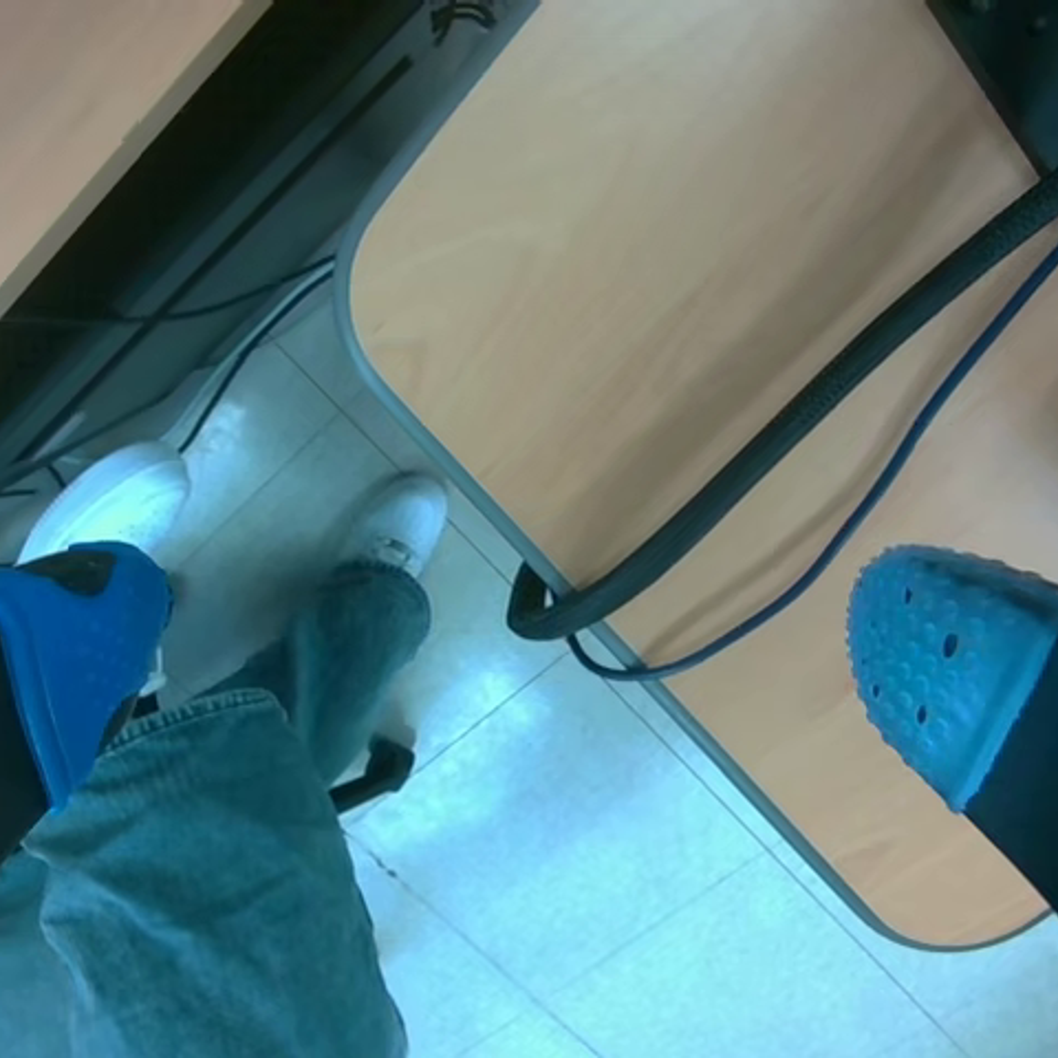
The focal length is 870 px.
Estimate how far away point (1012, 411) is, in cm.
34.7
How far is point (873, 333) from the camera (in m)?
0.314
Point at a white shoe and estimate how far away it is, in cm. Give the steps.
Position in the image: (400, 530)
Endpoints: (381, 561), (424, 475)
Span in pixels = √((424 - 381)² + (561 - 475)²) = 96 px
Actual span ≈ 12.0 cm
Depth = focal length × actual span / span in pixels = 870 × 12.0 / 96 = 108.8 cm
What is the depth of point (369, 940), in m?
0.678
